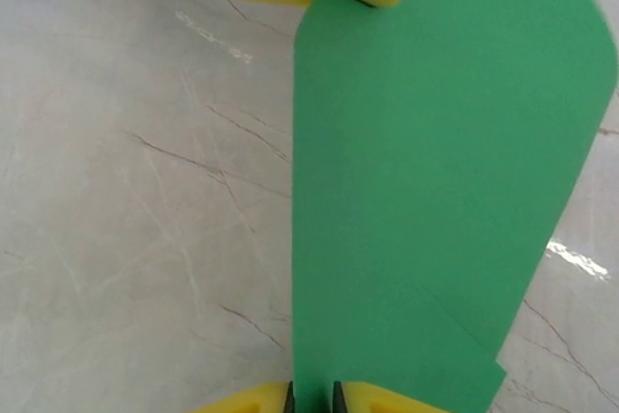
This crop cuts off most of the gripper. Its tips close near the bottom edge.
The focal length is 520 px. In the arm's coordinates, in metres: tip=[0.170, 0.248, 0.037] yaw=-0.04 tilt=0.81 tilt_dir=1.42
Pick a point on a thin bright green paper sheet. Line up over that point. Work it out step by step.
Thin bright green paper sheet: pixel (450, 107)
Where the gripper would land: (309, 407)
Offset right in the image ~ 0.040 m
Offset up in the image ~ 0.077 m
Image right, in the arm's axes = (cos(yaw), sin(yaw)) = (cos(-0.04), sin(-0.04)) = (0.999, -0.040)
Image up, in the arm's axes = (-sin(yaw), cos(yaw)) = (0.040, 0.999)
Move = offset right * image right + offset up * image up = 0.040 * (0.999, -0.040) + 0.077 * (0.040, 0.999) = (0.043, 0.075) m
Target = tip + move = (0.170, 0.248) + (0.043, 0.075) = (0.213, 0.323) m
Length of the move = sqrt(0.043**2 + 0.075**2) = 0.086 m
Lined up to begin with (within 0.02 m)? 0.086 >= 0.02, so no
